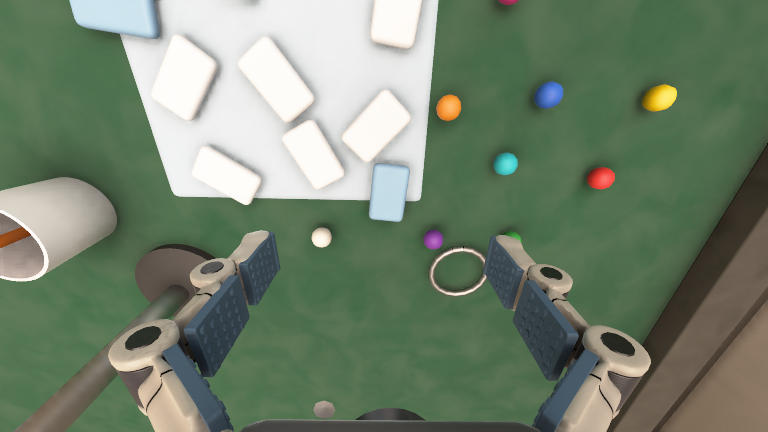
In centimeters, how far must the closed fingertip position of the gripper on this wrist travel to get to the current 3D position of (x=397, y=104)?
11.3

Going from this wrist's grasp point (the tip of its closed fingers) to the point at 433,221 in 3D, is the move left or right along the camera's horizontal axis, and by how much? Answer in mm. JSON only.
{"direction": "right", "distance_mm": 46}

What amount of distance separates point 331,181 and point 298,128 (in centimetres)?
4.6

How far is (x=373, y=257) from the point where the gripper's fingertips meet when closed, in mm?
125

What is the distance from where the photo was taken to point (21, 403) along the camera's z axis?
35.9 centimetres

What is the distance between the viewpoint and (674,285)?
279 millimetres

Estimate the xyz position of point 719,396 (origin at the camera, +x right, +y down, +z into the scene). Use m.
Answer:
(1.730, 0.931, 1.394)

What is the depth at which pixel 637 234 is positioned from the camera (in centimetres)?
25.2

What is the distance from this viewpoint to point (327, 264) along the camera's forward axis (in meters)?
0.265

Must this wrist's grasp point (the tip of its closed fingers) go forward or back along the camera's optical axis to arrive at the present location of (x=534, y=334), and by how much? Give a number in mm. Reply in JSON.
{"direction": "back", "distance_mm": 42}

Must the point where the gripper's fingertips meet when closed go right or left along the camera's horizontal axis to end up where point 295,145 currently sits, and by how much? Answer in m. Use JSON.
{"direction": "left", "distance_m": 0.066}

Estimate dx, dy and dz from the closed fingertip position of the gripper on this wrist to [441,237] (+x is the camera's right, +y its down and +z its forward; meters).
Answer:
(0.051, 0.001, 0.098)

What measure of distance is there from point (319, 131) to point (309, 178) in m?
0.038

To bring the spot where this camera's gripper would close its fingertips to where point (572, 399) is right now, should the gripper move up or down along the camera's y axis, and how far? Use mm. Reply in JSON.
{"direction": "down", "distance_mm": 25}

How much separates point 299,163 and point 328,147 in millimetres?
26

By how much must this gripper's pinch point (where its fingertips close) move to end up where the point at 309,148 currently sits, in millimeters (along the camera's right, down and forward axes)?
(-56, -70, 67)

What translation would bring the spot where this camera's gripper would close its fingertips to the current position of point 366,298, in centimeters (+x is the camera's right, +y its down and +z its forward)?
(-1.8, 6.9, 14.5)

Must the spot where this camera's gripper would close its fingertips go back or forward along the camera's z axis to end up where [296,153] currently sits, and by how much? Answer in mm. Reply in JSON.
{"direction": "forward", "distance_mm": 69}

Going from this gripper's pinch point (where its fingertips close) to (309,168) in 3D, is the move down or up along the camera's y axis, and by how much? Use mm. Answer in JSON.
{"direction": "up", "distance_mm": 55}

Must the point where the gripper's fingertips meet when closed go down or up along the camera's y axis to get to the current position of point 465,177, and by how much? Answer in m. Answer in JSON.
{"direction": "up", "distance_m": 0.051}
